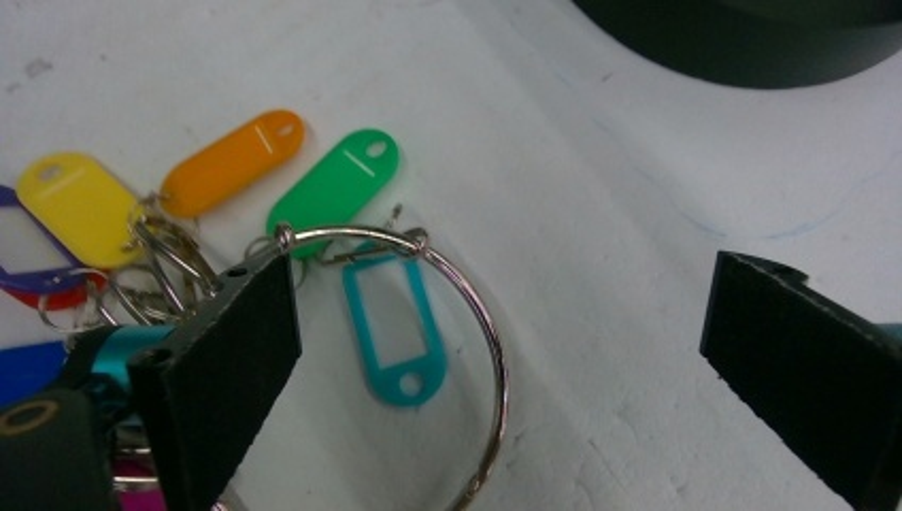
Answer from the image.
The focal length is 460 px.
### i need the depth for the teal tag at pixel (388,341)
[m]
It's roughly 0.131 m from the lens.

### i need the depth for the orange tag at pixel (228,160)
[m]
It's roughly 0.138 m from the lens.

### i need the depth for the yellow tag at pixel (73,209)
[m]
It's roughly 0.135 m from the lens.

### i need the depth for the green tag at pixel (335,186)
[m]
It's roughly 0.139 m from the lens.

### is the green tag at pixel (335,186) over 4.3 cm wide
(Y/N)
N

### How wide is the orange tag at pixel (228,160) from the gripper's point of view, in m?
Just about 0.017 m.

